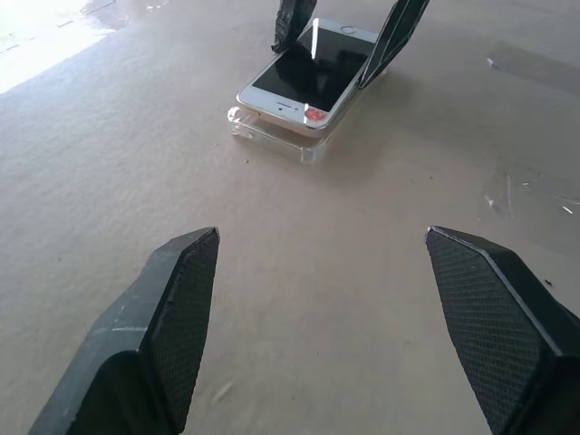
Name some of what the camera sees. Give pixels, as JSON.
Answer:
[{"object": "clear plastic phone case", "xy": [273, 135]}]

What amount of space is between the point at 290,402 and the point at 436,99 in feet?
0.685

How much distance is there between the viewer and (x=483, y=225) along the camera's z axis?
6.88 inches

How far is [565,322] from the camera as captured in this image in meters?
0.061

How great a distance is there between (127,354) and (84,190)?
142 mm

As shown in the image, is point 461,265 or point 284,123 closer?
point 461,265

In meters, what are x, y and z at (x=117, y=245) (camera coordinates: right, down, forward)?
(-0.076, 0.012, 0.156)

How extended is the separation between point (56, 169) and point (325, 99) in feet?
0.483

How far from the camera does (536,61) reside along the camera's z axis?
278 millimetres

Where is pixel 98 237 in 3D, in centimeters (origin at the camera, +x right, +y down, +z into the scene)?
(-8.5, 0.8, 15.7)

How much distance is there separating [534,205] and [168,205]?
0.187 m

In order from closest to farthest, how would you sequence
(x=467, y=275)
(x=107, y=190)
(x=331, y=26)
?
(x=467, y=275), (x=107, y=190), (x=331, y=26)

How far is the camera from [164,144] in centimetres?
19.7

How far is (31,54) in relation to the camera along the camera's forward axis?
237mm

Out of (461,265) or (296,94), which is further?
(296,94)

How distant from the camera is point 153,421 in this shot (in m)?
0.064

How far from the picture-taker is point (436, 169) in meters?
0.197

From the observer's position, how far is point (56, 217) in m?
0.162
